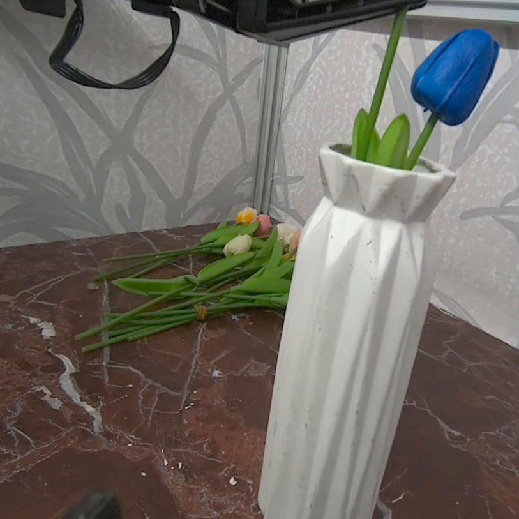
Input: Set down on a tray, which would leave more free space on it, the white vase at pixel (362,271) or the blue tulip at pixel (452,75)?
Output: the blue tulip
Input: In a horizontally flipped copy of this photo, which side would the blue tulip at pixel (452,75) be on compared with the white vase at pixel (362,271), left or right?
Output: left
Input: Asked which side of the blue tulip at pixel (452,75) the white vase at pixel (362,271) is on, which answer would be a lie, right or left?
Output: right
